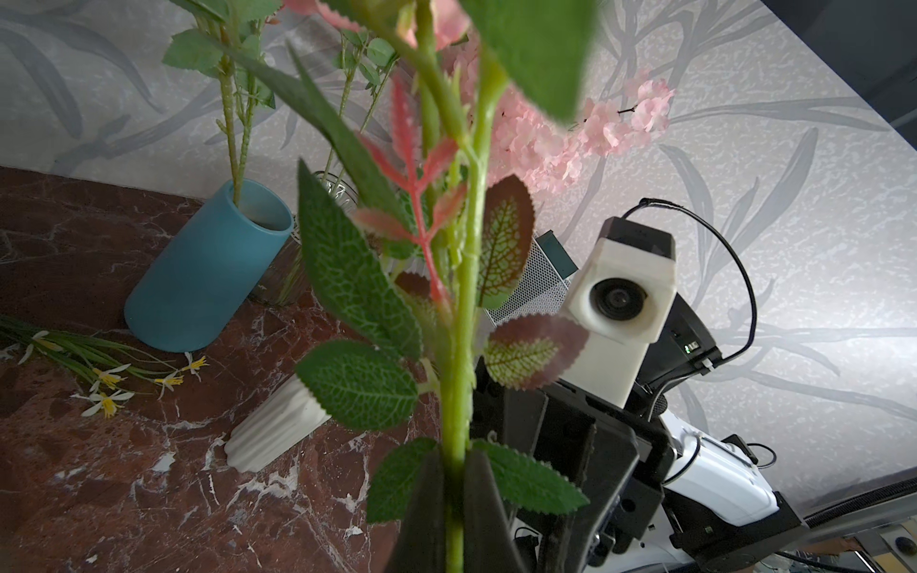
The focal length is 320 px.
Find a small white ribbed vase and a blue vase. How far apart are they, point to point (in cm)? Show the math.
Small white ribbed vase: pixel (291, 414), depth ≈ 33.0 cm
Blue vase: pixel (198, 281), depth ≈ 33.8 cm
Difference across the image ≈ 16.4 cm
Depth difference = 33.8 - 33.0 = 0.8 cm
Straight-line distance = √(difference across the image² + depth difference²) = √(16.4² + 0.8²) = 16.4 cm
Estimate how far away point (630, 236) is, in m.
0.140
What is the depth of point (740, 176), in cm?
62.3
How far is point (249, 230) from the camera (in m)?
0.316
